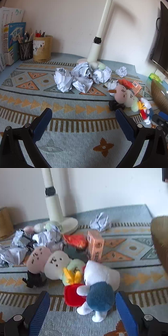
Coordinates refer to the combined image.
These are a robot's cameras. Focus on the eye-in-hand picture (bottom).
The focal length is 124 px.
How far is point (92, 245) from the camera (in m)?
0.221
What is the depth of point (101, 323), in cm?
14.9
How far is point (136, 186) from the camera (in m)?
0.360
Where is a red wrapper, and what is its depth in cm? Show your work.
Location: (76, 239)
Edge pixels: (64, 242), (87, 241)
Size in the image = √((87 - 64)² + (242 - 241)²) = 23 px
Actual size ≈ 4.7 cm
Distance = focal length × actual size / size in the image = 124 × 4.7 / 23 = 25.3 cm
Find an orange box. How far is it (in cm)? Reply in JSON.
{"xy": [95, 245], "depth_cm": 21.5}
